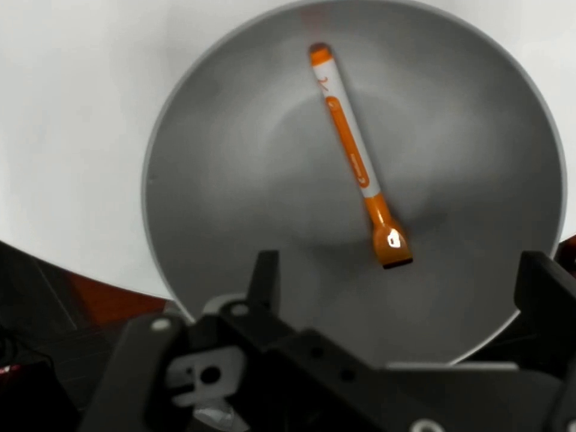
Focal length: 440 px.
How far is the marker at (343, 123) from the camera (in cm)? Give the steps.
Real size: about 11.2 cm
Opposite edges: (314, 44), (397, 265)
Apparent size = sqrt((397 - 314)^2 + (265 - 44)^2) = 236 px
Depth = focal length * real size / apparent size = 440 * 11.2 / 236 = 20.9 cm
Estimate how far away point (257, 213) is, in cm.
22.4
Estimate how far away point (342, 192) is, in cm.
22.9
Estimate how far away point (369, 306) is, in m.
0.219
